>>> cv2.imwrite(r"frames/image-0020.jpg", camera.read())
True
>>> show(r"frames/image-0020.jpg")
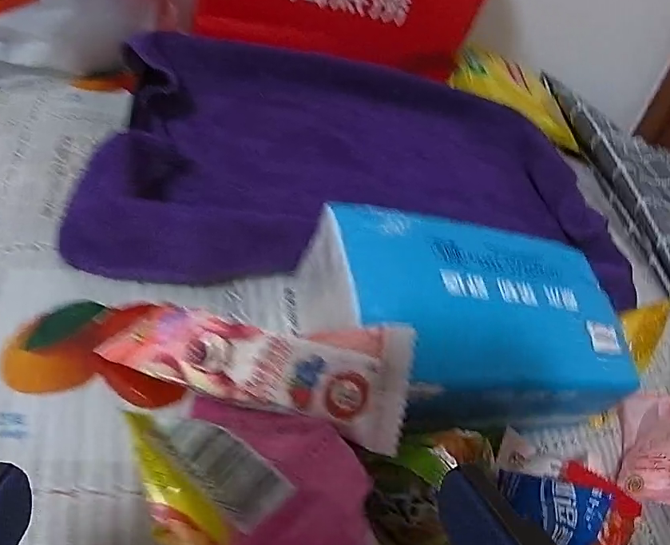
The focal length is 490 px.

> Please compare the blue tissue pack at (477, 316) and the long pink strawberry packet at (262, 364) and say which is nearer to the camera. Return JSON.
{"value": "long pink strawberry packet"}
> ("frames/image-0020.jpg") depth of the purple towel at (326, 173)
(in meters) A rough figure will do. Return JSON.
{"value_m": 0.31}
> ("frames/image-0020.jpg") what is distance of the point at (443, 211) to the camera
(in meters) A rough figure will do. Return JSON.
{"value_m": 0.32}
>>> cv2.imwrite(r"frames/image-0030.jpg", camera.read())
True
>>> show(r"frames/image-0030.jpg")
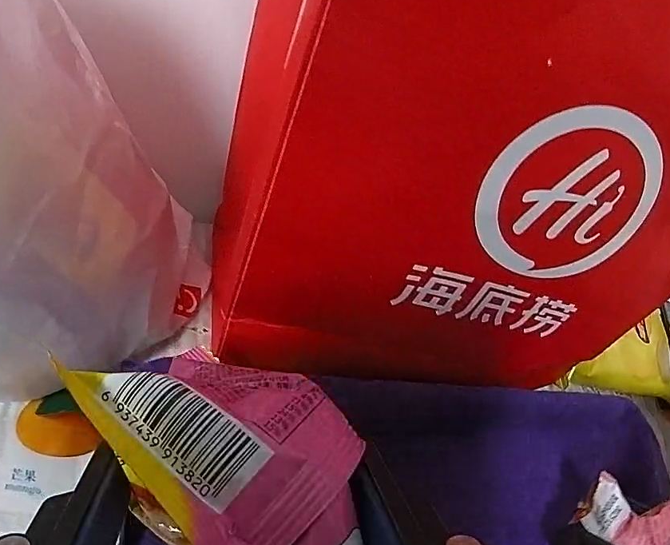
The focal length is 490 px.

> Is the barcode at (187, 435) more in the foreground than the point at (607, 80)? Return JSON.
{"value": true}
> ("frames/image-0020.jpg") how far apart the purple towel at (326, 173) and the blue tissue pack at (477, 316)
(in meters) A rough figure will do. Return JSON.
{"value_m": 0.16}
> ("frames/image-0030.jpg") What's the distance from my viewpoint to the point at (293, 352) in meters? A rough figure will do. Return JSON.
{"value_m": 0.23}
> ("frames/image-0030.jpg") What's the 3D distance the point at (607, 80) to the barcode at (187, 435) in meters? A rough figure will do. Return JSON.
{"value_m": 0.15}
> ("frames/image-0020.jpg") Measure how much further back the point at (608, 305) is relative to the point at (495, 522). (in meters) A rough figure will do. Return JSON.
{"value_m": 0.14}
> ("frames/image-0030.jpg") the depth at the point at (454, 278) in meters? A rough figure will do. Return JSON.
{"value_m": 0.20}
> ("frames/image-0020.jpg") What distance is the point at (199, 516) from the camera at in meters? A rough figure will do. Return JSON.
{"value_m": 0.11}
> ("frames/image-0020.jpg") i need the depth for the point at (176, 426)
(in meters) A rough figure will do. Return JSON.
{"value_m": 0.12}
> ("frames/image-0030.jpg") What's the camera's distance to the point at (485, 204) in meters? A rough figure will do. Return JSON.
{"value_m": 0.17}
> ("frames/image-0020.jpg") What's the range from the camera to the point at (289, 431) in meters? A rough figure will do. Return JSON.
{"value_m": 0.13}
